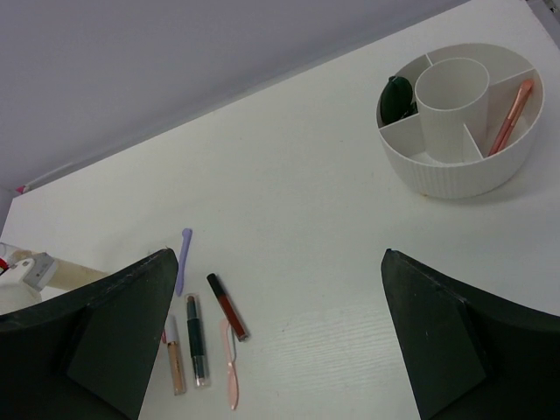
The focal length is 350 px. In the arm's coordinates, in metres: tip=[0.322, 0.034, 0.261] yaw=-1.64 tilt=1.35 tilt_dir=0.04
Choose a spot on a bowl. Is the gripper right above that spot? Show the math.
Bowl: pixel (459, 171)
Where the gripper would land: (387, 330)
Error right in the image ≈ 0.095 m
Error up in the image ≈ 0.123 m
Image right, in the arm's axes = (cos(yaw), sin(yaw)) = (cos(-1.64), sin(-1.64)) = (-0.069, -0.998)
Image up, in the arm's axes = (-sin(yaw), cos(yaw)) = (0.998, -0.069)
Move = error right × image right + error up × image up = 0.095 × (-0.069, -0.998) + 0.123 × (0.998, -0.069) = (0.116, -0.103) m
Target = tip + move = (0.322, 0.034) + (0.116, -0.103) = (0.438, -0.069) m
Length of the move = √(0.116² + (-0.103)²) = 0.155 m
Lined up (within 0.02 m)? 0.155 ≥ 0.02, so no
